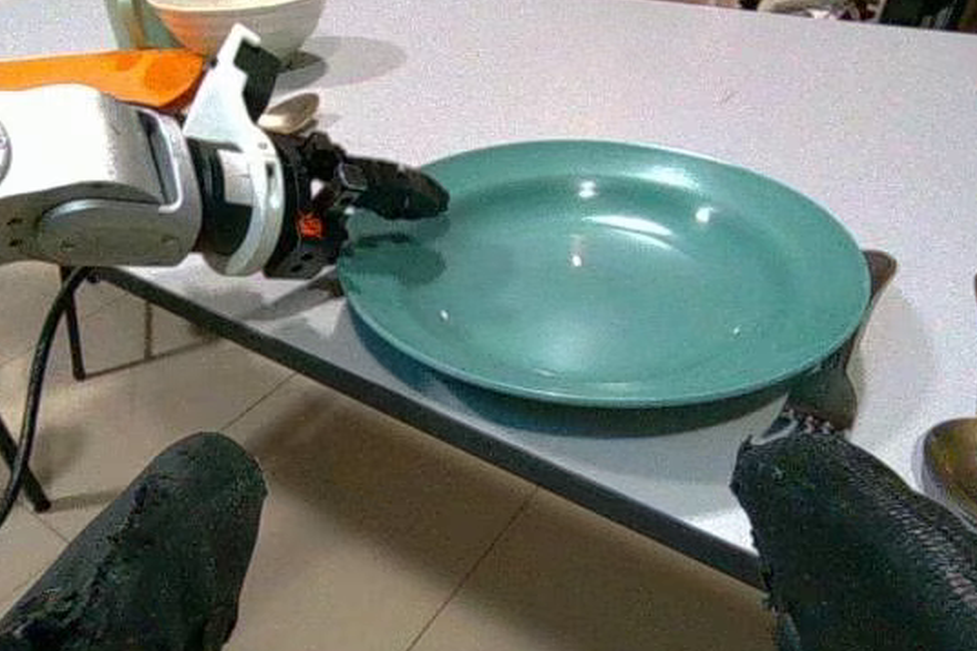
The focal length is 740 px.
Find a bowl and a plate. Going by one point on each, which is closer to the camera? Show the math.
Bowl: at (277, 4), depth ≈ 59.5 cm
Plate: at (589, 274), depth ≈ 36.1 cm
Compare the depths: 36.1 < 59.5
Answer: plate
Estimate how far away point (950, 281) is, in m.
0.349
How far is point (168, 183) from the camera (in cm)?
27.5
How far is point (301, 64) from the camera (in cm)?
65.2
